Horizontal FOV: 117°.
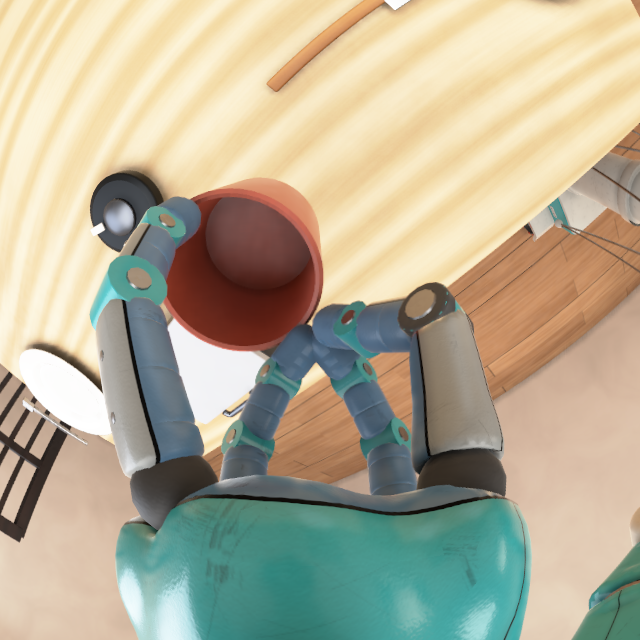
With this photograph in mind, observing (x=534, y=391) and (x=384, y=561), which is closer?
(x=384, y=561)

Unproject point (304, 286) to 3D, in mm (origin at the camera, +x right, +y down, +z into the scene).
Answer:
(-7, -16, 145)

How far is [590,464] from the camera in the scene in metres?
0.990

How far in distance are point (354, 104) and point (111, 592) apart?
2548 mm

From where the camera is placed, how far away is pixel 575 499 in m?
0.950

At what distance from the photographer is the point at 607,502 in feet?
2.657

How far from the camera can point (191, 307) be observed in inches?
5.20

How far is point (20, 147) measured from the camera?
211mm

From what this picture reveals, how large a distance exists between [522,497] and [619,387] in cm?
76.1

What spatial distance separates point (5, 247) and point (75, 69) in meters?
0.280

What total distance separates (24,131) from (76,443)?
2306mm

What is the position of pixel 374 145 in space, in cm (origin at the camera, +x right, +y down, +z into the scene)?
(5.0, -15.9, 25.3)

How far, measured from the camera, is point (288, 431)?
1775mm

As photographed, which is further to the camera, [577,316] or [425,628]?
[577,316]

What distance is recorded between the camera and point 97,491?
156.7 cm

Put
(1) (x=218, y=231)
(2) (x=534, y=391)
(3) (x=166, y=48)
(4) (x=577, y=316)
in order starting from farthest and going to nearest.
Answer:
(2) (x=534, y=391) > (4) (x=577, y=316) > (3) (x=166, y=48) > (1) (x=218, y=231)

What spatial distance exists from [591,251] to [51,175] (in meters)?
1.820

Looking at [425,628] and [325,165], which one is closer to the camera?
[425,628]

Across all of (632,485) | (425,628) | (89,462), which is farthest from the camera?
(89,462)

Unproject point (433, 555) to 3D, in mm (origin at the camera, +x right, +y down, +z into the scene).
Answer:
(13, 28, 28)

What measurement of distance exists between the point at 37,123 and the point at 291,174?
0.316 meters

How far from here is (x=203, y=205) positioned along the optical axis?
4.74 inches

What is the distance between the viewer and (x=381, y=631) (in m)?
0.020
